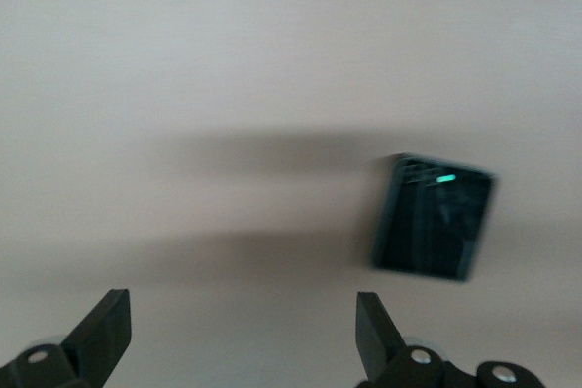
sideways alignment to the phone (cm; use signs: + is right): 12
Cam-frame TCP up/down to face the phone: up
end effector to the phone axial (cm): 9
